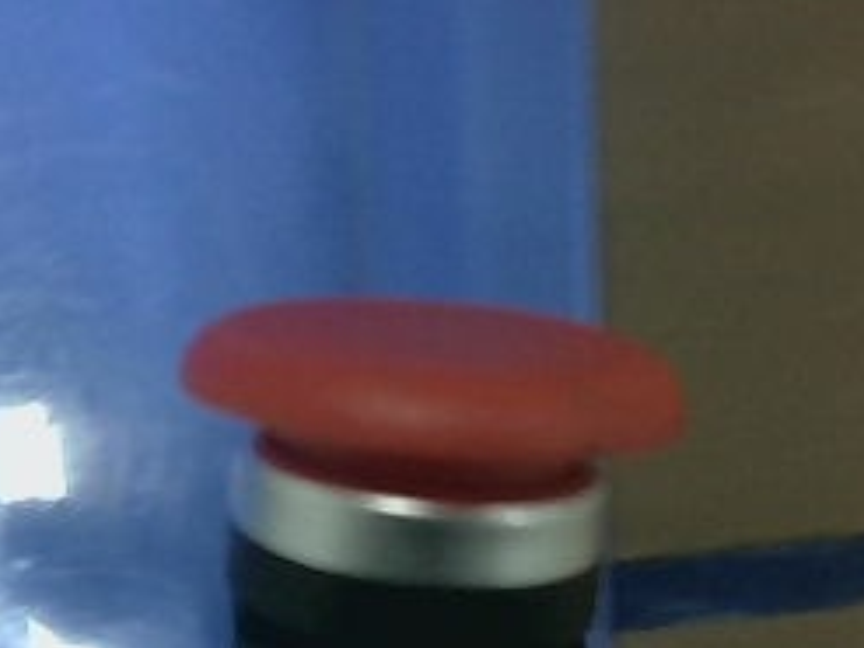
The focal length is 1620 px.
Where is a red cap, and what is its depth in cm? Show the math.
Position in the image: (379, 394)
Edges: (182, 379), (684, 418)
Apparent size = sqrt((684 - 182)^2 + (418 - 379)^2) = 504 px
Actual size ≈ 4.2 cm
Distance from the camera = focal length * actual size / apparent size = 1620 * 4.2 / 504 = 13.5 cm
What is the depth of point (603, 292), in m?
0.218
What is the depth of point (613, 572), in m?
0.223
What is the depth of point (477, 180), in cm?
19.0
